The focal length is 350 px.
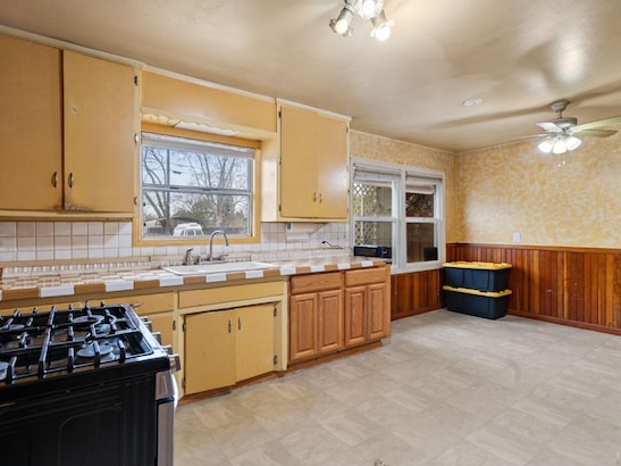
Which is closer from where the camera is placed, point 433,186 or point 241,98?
point 241,98

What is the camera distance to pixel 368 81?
2.83m

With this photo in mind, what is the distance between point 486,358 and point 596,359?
3.24 feet

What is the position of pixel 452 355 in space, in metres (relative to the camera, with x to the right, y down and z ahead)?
(1.32, 1.14, 3.39)

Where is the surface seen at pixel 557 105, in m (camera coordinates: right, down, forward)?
(2.28, -1.18, 3.38)

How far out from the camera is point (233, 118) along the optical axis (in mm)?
2880

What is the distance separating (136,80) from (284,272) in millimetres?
1726

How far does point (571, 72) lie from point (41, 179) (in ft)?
12.2

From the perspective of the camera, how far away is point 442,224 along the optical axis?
17.5 feet

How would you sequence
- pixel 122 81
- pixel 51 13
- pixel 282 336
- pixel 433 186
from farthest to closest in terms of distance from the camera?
pixel 433 186 → pixel 282 336 → pixel 122 81 → pixel 51 13

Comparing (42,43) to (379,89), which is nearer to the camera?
(42,43)

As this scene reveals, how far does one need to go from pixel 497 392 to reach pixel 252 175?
2.66 meters

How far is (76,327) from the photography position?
1156 millimetres

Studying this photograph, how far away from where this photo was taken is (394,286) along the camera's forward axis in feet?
15.5

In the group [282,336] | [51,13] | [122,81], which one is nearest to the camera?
[51,13]

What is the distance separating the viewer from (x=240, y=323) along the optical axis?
2.57 metres

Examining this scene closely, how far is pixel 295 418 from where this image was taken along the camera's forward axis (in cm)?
223

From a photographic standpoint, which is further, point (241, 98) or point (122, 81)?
point (241, 98)

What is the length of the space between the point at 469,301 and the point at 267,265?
325 cm

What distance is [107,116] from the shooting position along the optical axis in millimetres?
2234

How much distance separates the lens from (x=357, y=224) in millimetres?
4433

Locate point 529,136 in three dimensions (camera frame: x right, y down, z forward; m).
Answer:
(2.80, -1.23, 4.66)

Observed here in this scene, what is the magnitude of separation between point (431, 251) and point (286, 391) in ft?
11.4
